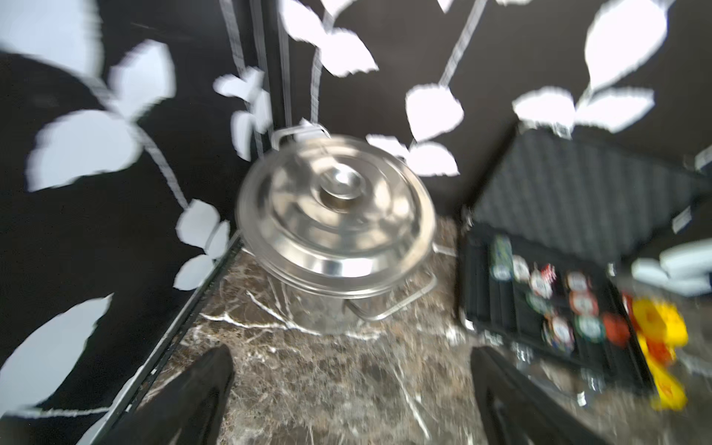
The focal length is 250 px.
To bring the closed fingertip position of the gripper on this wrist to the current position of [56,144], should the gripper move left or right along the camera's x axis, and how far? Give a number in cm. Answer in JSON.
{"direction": "left", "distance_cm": 24.0}

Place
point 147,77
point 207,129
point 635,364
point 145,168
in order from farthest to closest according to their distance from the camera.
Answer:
point 635,364 > point 207,129 > point 145,168 > point 147,77

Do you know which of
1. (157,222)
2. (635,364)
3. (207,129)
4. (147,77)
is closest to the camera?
(147,77)

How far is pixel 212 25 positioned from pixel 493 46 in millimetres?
388

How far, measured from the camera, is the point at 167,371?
335 millimetres

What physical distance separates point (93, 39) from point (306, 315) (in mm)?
378

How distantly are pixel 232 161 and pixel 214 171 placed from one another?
0.05 m

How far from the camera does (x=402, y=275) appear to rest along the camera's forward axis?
296mm

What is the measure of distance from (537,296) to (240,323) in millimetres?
519

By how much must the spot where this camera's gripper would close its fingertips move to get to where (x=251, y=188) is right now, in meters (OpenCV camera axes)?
(-0.126, -0.083, 0.225)

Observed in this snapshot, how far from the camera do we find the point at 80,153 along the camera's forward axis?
8.69 inches

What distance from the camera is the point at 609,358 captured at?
40.2 cm

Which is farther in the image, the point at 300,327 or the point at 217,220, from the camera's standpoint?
the point at 217,220

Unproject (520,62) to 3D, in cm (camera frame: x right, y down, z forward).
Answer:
(25.4, -21.3, 37.0)

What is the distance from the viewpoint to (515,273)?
483 mm

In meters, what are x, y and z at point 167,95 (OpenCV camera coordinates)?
(-0.209, -0.129, 0.286)

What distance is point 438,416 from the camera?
34.3cm

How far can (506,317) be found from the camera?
423mm

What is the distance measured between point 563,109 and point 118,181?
61.1 cm

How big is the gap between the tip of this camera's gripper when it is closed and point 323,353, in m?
0.32

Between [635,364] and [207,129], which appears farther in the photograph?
[635,364]

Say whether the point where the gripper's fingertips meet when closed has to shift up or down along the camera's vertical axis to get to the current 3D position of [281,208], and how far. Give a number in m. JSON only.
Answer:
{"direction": "up", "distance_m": 0.058}

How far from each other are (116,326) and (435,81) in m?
0.56

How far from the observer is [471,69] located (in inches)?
15.48

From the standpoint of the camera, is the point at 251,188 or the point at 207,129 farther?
the point at 207,129

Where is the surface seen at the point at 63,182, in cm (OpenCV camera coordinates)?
(-24.7, -2.7, 21.4)

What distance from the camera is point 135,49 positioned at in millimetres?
238
